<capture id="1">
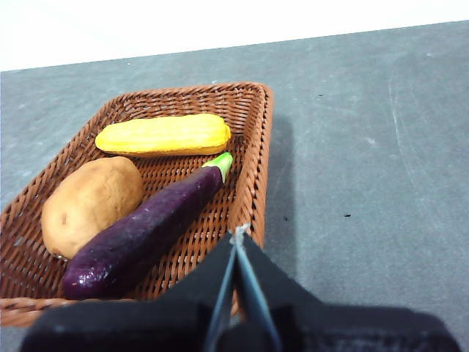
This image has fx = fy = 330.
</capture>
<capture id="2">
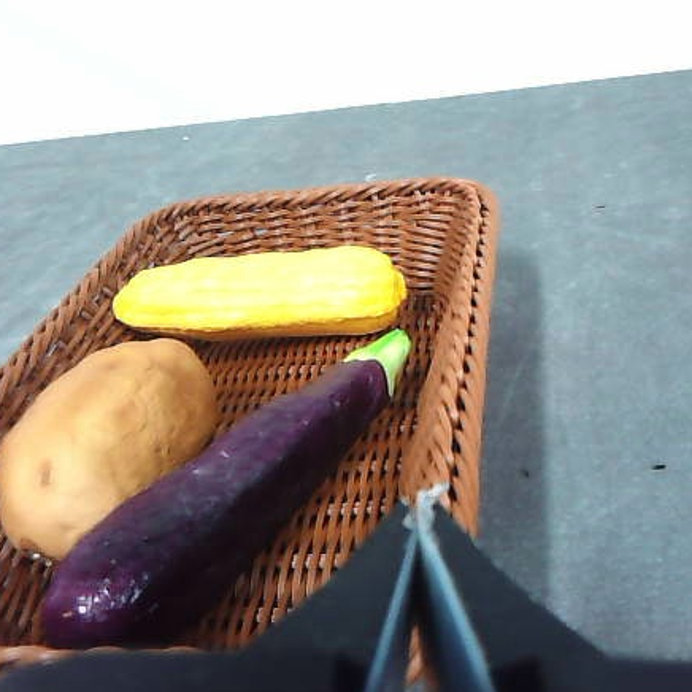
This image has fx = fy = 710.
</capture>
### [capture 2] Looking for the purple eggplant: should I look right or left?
Left.

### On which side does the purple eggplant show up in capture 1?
Left.

